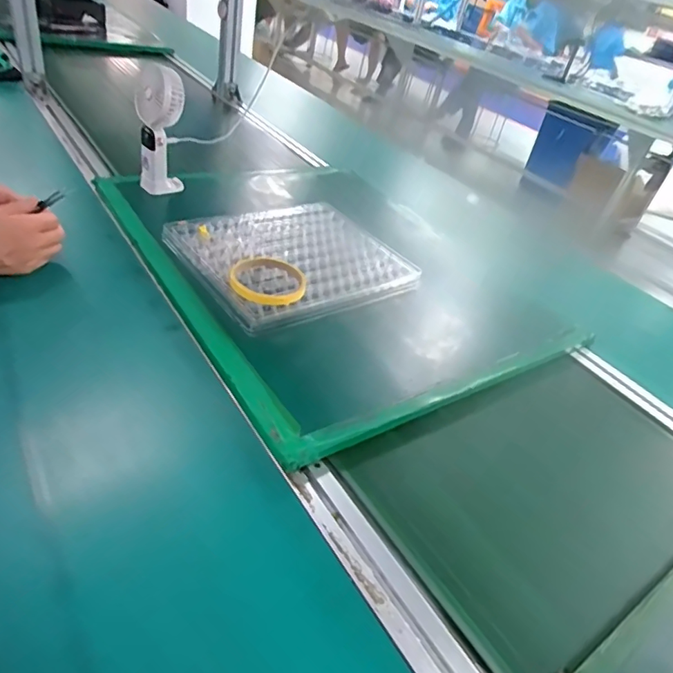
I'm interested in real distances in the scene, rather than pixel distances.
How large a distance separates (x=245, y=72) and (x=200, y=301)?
116.8cm

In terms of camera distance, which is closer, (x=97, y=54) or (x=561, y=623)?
(x=561, y=623)

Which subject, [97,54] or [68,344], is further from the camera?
[97,54]

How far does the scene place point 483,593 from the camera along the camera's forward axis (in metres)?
0.590

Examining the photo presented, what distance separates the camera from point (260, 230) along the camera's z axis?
2.450 feet

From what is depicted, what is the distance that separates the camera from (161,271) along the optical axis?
0.658 metres

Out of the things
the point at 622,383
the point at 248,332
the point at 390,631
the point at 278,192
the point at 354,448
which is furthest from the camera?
the point at 278,192

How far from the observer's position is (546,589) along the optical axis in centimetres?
58.3

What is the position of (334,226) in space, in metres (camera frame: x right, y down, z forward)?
(-0.003, -0.177, 0.810)

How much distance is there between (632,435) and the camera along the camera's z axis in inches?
24.29

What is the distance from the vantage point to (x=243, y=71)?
4.879 ft

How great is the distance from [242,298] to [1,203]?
1.141 feet

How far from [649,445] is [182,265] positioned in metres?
0.627

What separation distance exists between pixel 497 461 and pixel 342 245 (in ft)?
1.231

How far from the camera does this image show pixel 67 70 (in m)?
1.861

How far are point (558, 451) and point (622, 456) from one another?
73 millimetres

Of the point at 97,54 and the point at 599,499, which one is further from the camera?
the point at 97,54

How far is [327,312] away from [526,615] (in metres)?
0.419

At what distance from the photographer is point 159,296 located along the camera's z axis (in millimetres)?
614

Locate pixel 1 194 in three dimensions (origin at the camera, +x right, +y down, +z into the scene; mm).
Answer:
(-430, -182, 641)

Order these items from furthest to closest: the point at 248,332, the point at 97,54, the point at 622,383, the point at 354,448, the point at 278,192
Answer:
the point at 97,54 → the point at 278,192 → the point at 622,383 → the point at 248,332 → the point at 354,448

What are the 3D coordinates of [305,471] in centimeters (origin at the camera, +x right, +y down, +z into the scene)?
(-2.8, 12.2, 45.2)

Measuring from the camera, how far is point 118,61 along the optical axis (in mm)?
1716
